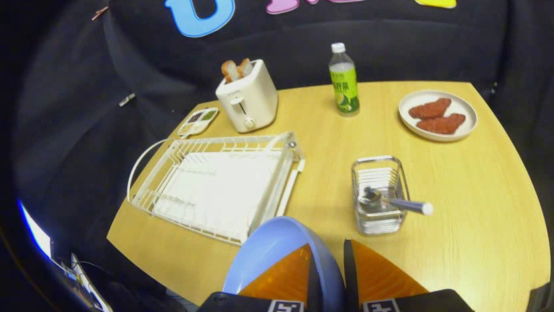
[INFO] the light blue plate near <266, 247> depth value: 21 cm
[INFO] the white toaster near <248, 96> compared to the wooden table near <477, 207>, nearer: the wooden table
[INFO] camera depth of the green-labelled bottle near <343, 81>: 46 cm
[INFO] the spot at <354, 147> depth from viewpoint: 46 cm
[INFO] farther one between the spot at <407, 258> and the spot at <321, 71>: the spot at <321, 71>
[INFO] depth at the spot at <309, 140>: 53 cm
